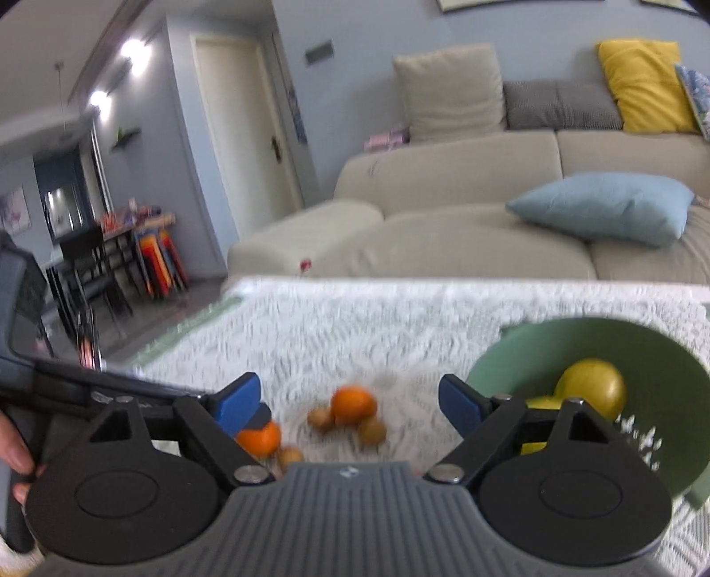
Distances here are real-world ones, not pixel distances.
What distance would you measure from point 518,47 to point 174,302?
287.3cm

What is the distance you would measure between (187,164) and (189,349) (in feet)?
7.177

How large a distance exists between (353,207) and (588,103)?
41.75 inches

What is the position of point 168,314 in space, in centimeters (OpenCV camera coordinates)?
(-138.7, 12.0, 227.3)

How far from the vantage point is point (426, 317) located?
48.2cm

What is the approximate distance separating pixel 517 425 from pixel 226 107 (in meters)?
2.986

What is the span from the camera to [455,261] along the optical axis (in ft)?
2.156

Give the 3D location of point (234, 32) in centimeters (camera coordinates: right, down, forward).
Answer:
(-106.5, -245.7, 218.5)

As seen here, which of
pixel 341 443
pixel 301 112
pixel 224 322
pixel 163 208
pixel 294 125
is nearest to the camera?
pixel 341 443

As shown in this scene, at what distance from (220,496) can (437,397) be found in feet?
0.997

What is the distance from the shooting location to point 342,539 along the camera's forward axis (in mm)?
40

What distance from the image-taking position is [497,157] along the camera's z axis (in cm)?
107.9

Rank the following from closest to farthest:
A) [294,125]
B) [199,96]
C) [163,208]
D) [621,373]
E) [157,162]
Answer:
1. [621,373]
2. [199,96]
3. [157,162]
4. [163,208]
5. [294,125]

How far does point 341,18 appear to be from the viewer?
1237 mm

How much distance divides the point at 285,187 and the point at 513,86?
240.9cm

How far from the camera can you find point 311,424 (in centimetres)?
30.8

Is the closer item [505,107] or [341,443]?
[341,443]

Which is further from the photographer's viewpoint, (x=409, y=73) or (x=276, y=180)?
(x=276, y=180)

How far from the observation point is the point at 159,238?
7.920 ft

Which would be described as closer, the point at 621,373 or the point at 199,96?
the point at 621,373

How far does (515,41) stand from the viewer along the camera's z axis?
0.942 meters

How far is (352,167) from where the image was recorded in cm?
142.9

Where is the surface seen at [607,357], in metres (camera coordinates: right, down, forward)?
(0.223, 0.051, 0.222)
